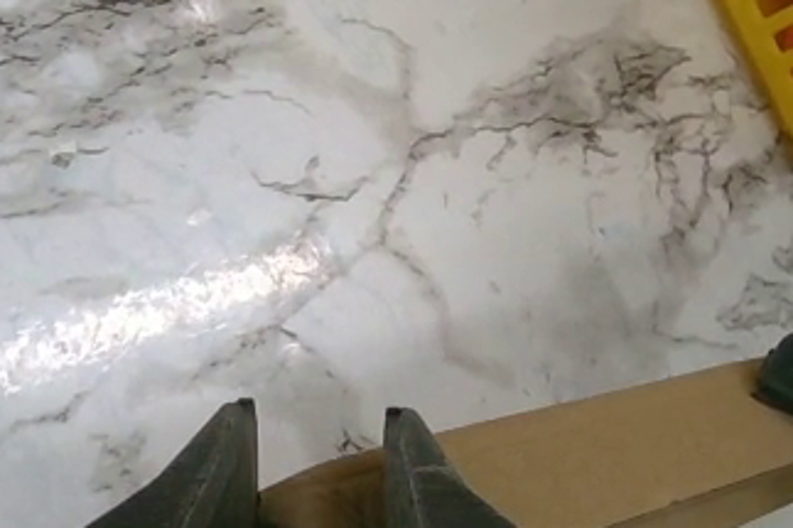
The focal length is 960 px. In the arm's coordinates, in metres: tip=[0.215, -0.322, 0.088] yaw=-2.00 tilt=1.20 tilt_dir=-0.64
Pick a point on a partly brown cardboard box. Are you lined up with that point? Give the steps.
Partly brown cardboard box: at (632, 475)
Where the gripper would land if it went straight down: (164, 484)
Offset right in the image ≈ 0.059 m
Offset up in the image ≈ -0.004 m
Image right, in the arm's axes = (cos(yaw), sin(yaw)) = (cos(-2.00), sin(-2.00)) = (-0.416, -0.909)
Image up, in the arm's axes = (-sin(yaw), cos(yaw)) = (0.909, -0.416)
Move = offset right × image right + offset up × image up = 0.059 × (-0.416, -0.909) + (-0.004) × (0.909, -0.416) = (-0.028, -0.052) m
Goal = tip + move = (0.215, -0.322) + (-0.028, -0.052) = (0.187, -0.374) m
Length of the move = √((-0.028)² + (-0.052)²) = 0.059 m
Lined up (within 0.02 m)? 0.059 ≥ 0.02, so no
